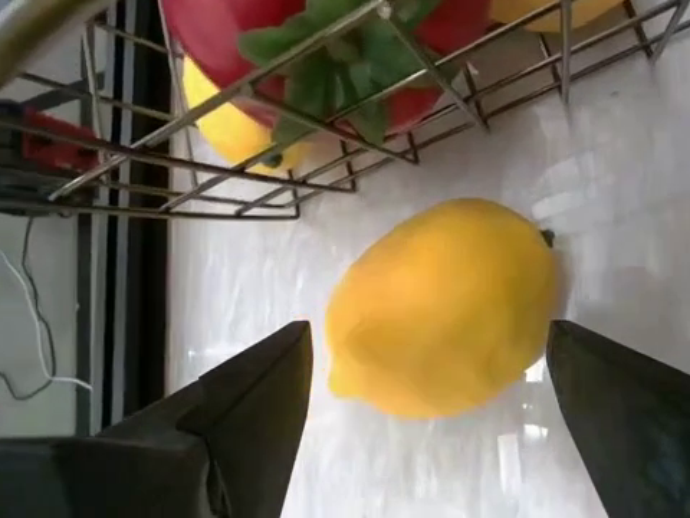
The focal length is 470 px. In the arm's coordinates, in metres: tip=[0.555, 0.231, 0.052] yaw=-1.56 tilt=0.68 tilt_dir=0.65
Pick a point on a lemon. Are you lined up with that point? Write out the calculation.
Lemon: pixel (443, 305)
Going straight down, the gripper lands at: (429, 344)
Offset right in the picture ≈ 0.004 m
Offset up in the picture ≈ 0.009 m
Picture right, in the arm's axes = (cos(yaw), sin(yaw)) = (cos(-1.56), sin(-1.56)) = (0.011, -1.000)
Picture up, in the arm's axes = (-sin(yaw), cos(yaw)) = (1.000, 0.011)
Move = offset right × picture right + offset up × picture up = 0.004 × (0.011, -1.000) + 0.009 × (1.000, 0.011) = (0.009, -0.004) m
Goal = tip + move = (0.555, 0.231) + (0.009, -0.004) = (0.564, 0.227) m
Distance to move = √(0.009² + (-0.004)²) = 0.010 m
Lined up (within 0.02 m)? 0.010 < 0.02, so yes
